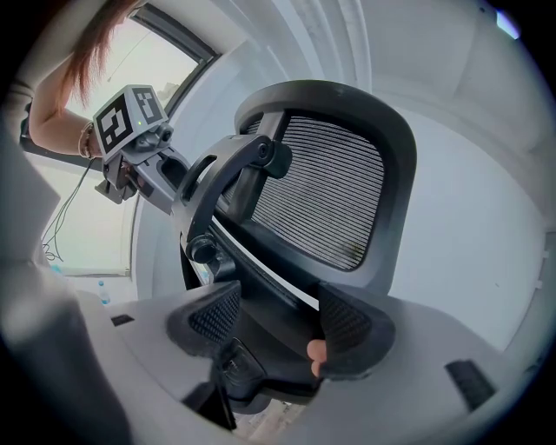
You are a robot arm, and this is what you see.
| true distance the surface at (x=395, y=193) to the surface at (x=340, y=234) (cm) | 5.7 |
| true distance the surface at (x=330, y=182) to the surface at (x=292, y=218) (cm) | 4.6 |
| true distance the surface at (x=237, y=304) to the surface at (x=204, y=218) (cm) | 6.7 |
| the surface at (x=395, y=193) z distance from camera (cm) | 8.4 |
